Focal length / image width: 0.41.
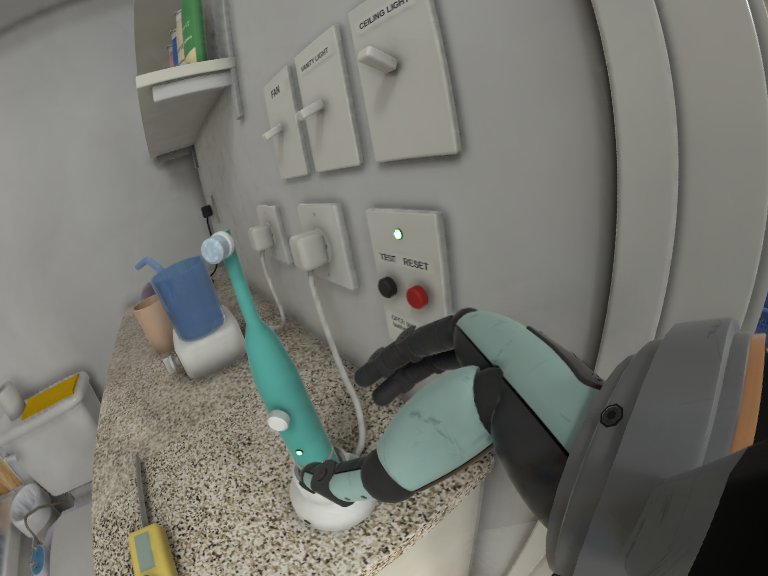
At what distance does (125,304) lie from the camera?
0.798 metres

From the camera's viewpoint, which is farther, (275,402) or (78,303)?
(78,303)

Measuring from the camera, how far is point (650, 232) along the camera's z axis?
0.088 m

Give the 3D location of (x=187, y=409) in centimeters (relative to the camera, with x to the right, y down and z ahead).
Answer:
(-25.7, 15.9, 34.1)

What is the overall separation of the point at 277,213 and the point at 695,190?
0.412 metres

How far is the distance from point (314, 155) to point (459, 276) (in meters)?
0.171

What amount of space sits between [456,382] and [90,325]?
117.6 cm

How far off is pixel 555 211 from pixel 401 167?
0.347ft

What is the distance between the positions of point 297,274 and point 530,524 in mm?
418

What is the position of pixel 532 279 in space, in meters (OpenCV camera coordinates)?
(0.079, -0.004, 0.156)

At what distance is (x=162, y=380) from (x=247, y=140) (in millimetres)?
396

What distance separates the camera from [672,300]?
0.299ft

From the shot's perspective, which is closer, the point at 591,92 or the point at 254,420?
the point at 591,92

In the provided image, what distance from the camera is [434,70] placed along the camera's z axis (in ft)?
0.460

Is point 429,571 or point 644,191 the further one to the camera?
point 429,571

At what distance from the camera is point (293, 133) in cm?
28.0

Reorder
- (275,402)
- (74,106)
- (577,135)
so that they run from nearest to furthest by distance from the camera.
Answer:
1. (577,135)
2. (275,402)
3. (74,106)

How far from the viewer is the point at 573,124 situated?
0.106 metres

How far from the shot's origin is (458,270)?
197 millimetres

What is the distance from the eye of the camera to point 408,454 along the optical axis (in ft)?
0.242

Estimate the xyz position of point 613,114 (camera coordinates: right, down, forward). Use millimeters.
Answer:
(92, -70, 91)

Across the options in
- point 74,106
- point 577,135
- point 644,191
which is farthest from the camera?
point 74,106

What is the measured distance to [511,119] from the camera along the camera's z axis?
12.8 centimetres
